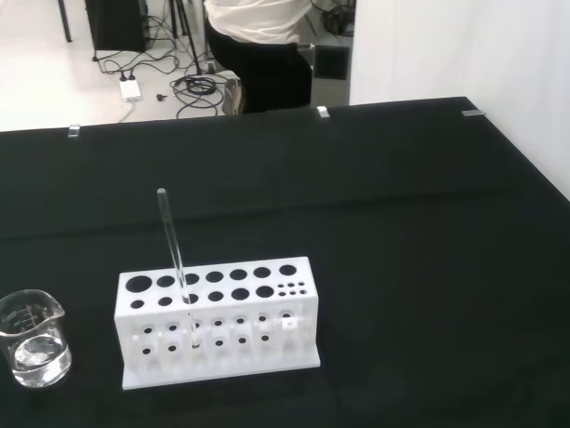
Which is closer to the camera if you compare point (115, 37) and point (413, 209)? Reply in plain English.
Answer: Point (413, 209).
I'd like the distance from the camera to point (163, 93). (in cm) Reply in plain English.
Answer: Depth: 286.9 centimeters.
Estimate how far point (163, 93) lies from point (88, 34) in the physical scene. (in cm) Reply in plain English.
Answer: Close to 90.4 centimeters.
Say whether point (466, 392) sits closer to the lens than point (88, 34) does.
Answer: yep
